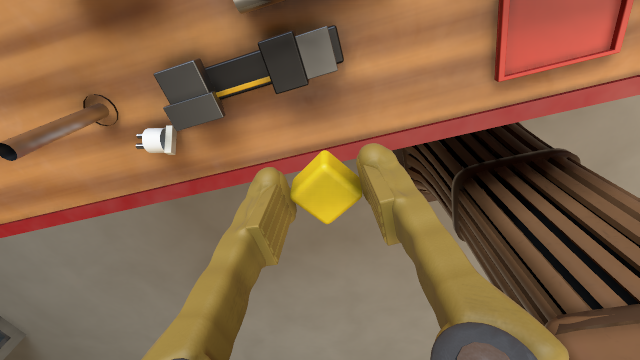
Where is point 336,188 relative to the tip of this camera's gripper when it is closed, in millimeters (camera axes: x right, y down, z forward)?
(5, 2, -10)

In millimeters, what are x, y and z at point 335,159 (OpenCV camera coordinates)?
(7, -10, 132)

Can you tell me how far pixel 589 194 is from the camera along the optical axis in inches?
18.71

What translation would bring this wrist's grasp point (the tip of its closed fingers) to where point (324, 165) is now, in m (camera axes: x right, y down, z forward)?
(0.000, -0.008, -0.015)

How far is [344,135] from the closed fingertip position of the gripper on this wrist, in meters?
0.198

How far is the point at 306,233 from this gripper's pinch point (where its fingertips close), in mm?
1385

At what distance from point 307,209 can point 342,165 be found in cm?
2.7

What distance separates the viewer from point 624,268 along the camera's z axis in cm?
35.7

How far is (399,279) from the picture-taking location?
166.2 cm

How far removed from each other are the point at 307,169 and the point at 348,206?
0.026 metres

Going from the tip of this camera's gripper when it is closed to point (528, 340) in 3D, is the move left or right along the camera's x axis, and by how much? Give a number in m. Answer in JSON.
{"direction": "right", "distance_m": 0.036}

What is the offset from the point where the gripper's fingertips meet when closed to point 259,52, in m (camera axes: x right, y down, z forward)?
(-0.061, -0.125, 0.135)

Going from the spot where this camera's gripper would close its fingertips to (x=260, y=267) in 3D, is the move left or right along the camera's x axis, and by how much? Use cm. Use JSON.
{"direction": "left", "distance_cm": 2.5}

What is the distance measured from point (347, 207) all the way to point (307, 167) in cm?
2.7

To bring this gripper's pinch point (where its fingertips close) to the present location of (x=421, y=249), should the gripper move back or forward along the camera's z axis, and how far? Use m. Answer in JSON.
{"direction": "back", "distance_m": 0.059}

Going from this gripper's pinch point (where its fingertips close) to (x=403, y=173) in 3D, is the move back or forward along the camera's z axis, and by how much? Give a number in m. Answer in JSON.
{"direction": "back", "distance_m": 0.028}

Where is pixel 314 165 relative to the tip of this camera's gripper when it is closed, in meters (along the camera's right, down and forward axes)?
(-0.005, -0.008, -0.008)

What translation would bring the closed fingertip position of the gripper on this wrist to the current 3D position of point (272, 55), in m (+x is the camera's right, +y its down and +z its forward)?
(-0.045, -0.114, 0.116)

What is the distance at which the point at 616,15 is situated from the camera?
0.838ft

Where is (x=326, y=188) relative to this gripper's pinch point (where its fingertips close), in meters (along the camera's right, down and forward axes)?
(0.001, 0.002, -0.010)
